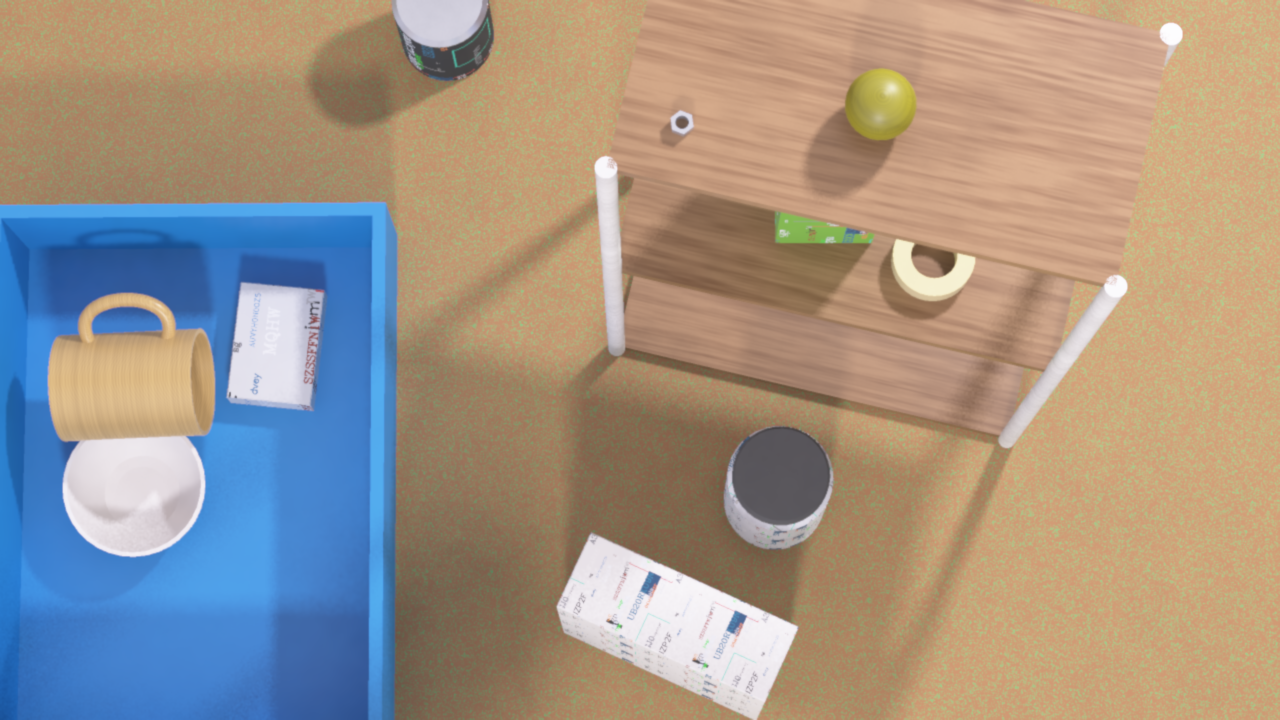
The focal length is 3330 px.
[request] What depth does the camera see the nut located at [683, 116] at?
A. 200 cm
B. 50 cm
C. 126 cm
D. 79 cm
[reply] A
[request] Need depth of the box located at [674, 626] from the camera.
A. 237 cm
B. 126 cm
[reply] A
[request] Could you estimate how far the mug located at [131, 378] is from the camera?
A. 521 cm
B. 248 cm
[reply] B
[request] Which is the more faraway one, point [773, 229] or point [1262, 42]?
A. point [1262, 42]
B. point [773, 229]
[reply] A
